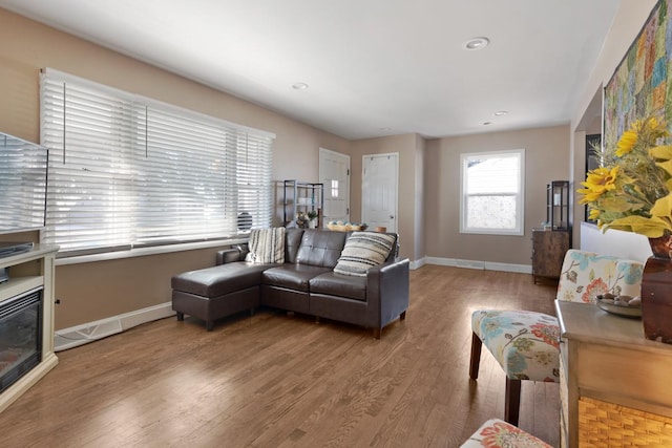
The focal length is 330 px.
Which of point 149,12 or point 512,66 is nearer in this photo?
point 149,12

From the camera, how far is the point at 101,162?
116 inches

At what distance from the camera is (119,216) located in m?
3.09

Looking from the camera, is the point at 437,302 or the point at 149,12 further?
the point at 437,302

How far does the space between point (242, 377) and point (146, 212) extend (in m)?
2.01

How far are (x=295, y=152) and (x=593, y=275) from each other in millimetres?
4327

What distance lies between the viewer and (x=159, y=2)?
2.30 m

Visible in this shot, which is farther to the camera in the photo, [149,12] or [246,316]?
[246,316]

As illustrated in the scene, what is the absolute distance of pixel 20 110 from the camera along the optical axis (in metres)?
2.48

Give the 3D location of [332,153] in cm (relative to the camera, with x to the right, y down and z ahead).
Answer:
(-7, -131, 618)

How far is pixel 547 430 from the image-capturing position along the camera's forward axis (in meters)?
1.72

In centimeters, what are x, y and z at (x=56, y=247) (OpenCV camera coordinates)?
(-199, 16, 236)

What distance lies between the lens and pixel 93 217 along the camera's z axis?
9.55 feet

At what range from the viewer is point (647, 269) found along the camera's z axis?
34.9 inches

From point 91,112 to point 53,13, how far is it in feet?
2.40

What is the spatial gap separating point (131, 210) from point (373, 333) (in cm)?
257

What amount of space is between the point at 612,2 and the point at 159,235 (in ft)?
13.9

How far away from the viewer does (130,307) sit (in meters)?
3.18

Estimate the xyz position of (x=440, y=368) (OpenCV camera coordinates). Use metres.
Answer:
(0.75, 1.04, 2.38)

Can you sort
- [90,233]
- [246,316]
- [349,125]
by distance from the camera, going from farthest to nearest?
[349,125] → [246,316] → [90,233]

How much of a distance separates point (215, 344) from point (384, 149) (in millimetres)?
4837

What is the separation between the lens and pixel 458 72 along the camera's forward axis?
3.44 m

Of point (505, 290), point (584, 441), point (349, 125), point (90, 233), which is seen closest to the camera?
point (584, 441)
